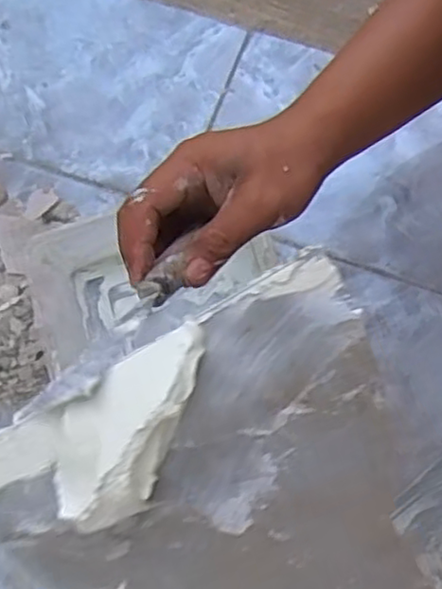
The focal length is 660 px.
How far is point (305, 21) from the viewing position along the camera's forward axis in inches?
27.58

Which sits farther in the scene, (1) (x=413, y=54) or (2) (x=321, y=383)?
(1) (x=413, y=54)

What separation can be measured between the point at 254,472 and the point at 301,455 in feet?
0.074

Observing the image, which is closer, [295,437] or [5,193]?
[295,437]

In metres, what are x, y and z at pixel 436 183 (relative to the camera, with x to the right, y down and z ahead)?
(0.206, -0.106, 0.598)

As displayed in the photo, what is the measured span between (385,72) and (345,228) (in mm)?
221

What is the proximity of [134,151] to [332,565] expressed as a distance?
459 mm

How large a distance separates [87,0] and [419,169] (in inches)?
15.27

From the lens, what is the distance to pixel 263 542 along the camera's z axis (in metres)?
0.307

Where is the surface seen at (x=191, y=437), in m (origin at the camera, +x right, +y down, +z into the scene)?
(-0.011, 0.063, 0.302)

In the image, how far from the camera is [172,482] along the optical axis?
12.04 inches

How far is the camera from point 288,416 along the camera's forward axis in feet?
0.967

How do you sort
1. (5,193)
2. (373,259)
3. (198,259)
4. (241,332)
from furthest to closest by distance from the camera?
(5,193) → (373,259) → (198,259) → (241,332)

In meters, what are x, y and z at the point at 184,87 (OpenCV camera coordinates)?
(-0.034, -0.206, 0.662)

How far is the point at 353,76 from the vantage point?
1.281 feet

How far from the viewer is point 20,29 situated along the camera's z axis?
27.53 inches

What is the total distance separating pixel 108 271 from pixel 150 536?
0.345 m

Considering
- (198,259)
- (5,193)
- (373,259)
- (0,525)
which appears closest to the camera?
(0,525)

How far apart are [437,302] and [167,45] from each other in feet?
1.224

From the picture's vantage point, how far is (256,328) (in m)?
0.288

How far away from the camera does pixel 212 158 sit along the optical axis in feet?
1.227

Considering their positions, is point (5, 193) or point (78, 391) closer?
point (78, 391)

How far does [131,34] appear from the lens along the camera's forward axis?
68.1 centimetres
